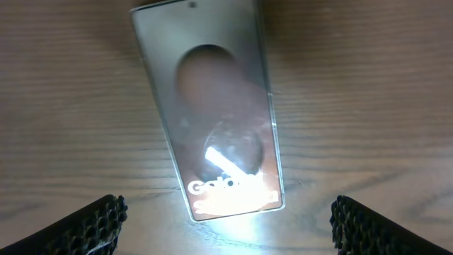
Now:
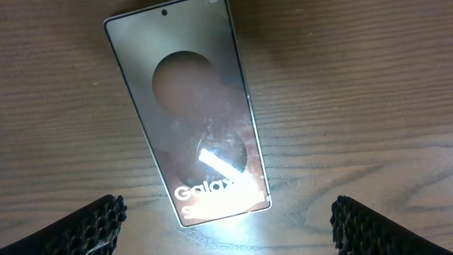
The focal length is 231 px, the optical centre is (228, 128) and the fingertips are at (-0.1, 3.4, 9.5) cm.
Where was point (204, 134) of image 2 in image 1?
[222, 130]
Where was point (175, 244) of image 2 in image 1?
[185, 238]
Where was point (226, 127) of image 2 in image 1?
[245, 124]
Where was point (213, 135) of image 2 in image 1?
[231, 131]
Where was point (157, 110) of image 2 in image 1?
[178, 102]
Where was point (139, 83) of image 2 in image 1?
[162, 74]
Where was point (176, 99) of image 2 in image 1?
[197, 92]
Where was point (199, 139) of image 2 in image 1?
[217, 134]
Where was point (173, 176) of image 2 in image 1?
[187, 170]
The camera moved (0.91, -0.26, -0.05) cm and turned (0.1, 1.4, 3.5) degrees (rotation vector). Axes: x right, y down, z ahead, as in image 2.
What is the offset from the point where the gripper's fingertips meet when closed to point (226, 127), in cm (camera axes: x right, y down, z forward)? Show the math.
Match in image 1: (245, 124)
Lens distortion: small
With the camera's turn undone = (245, 124) rotated by (-0.1, -1.4, -3.5) degrees = (239, 124)
Disparity in x = 239 − 226 = 13 px
Pixels from centre = 239 − 228 = 11 px
Depth = (focal length × move right − pixels from centre × move ahead) ÷ disparity = (231 × 0.91 − 11 × (-0.05)) ÷ 13 = (210.21 − (-0.55)) ÷ 13 = 210.76 ÷ 13 = 16.2 cm
Right of the camera = (x − centre x) × depth ÷ focal length = (226 − 228) × 16.2 ÷ 231 = -0.1 cm
Down from the camera = (y − centre y) × depth ÷ focal length = (127 − 128) × 16.2 ÷ 231 = -0.1 cm
Offset = (right, down, depth) − fingertips = (-0.1, -0.1, 16.2) − (-0.1, 3.4, 9.5) = (0.0, -3.5, 6.7) cm
Is that point where the fingertips would close? no
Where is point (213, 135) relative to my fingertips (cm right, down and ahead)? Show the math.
Match in image 1: (231, 131)
Lens distortion: small
With the camera's turn undone = (231, 131) rotated by (-0.1, -1.4, -3.5) degrees = (226, 131)
Disparity in x = 226 − 213 = 13 px
Pixels from centre = 226 − 228 = -2 px
Depth = (focal length × move right − pixels from centre × move ahead) ÷ disparity = (231 × 0.91 − (-2) × (-0.05)) ÷ 13 = (210.21 − 0.1) ÷ 13 = 210.11 ÷ 13 = 16.2 cm
Right of the camera = (x − centre x) × depth ÷ focal length = (213 − 228) × 16.2 ÷ 231 = -1.1 cm
Down from the camera = (y − centre y) × depth ÷ focal length = (135 − 128) × 16.2 ÷ 231 = 0.5 cm
Offset = (right, down, depth) − fingertips = (-1.1, 0.5, 16.2) − (-0.1, 3.4, 9.5) = (-1.0, -2.9, 6.7) cm
Is that point where the fingertips would close? no
